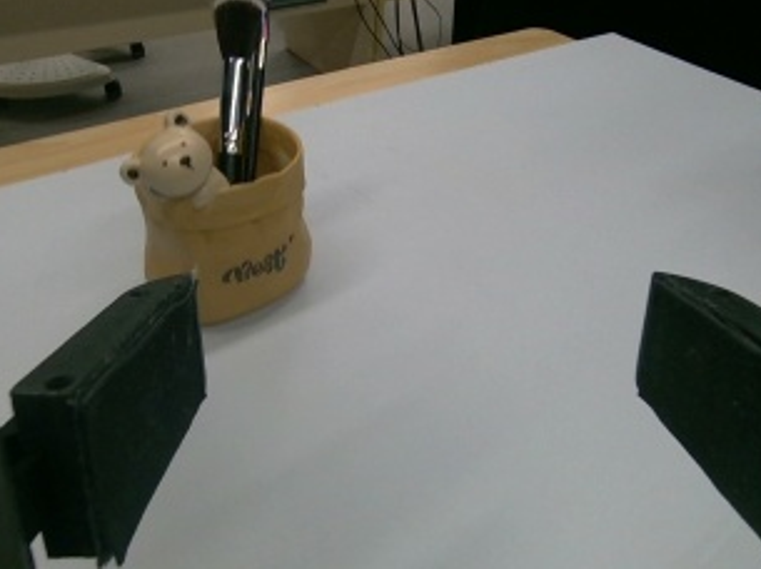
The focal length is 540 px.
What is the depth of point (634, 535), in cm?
20.2
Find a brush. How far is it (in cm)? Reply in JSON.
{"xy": [240, 88], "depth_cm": 26.3}
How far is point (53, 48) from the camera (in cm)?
123.6
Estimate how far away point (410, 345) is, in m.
0.268
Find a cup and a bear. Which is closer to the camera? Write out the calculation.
Cup: at (228, 238), depth ≈ 23.9 cm
Bear: at (170, 163), depth ≈ 20.4 cm
Comparison: 20.4 < 23.9
Closer to the camera: bear
